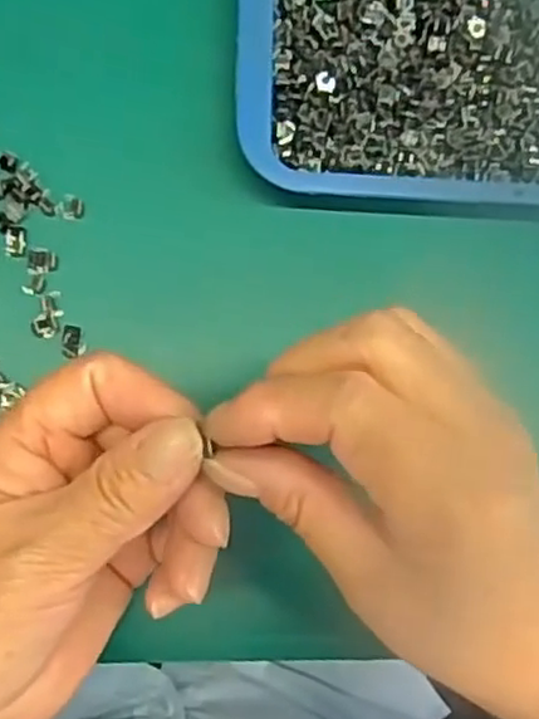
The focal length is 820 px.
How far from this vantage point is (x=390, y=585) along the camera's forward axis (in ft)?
0.69

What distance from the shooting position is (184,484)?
0.719 ft

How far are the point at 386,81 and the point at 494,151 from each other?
0.05 m

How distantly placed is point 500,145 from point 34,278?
187 millimetres

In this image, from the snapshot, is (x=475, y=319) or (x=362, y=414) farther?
(x=475, y=319)

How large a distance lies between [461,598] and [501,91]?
0.21 meters

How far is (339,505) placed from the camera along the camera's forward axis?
0.700ft

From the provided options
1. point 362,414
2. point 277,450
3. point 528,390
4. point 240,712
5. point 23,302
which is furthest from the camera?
point 240,712

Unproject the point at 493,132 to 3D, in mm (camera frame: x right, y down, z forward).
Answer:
(88, -87, 334)

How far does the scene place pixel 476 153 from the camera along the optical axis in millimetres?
334

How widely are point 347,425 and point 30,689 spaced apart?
12.2 centimetres

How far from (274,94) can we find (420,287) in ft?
0.35

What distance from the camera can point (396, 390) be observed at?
7.95 inches

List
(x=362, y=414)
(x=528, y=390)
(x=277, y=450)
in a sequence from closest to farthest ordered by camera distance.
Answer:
(x=362, y=414)
(x=277, y=450)
(x=528, y=390)

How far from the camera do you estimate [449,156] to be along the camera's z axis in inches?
13.09

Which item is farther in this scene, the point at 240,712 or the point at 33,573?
the point at 240,712

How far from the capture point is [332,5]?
32.7 cm

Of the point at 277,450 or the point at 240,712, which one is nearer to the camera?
the point at 277,450

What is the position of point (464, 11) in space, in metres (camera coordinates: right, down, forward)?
(0.076, -0.132, 0.337)

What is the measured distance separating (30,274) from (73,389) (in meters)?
0.10

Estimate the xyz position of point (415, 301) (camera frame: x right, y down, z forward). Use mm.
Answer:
(65, -25, 374)

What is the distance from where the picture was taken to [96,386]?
22.8 cm

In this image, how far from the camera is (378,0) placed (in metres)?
0.33
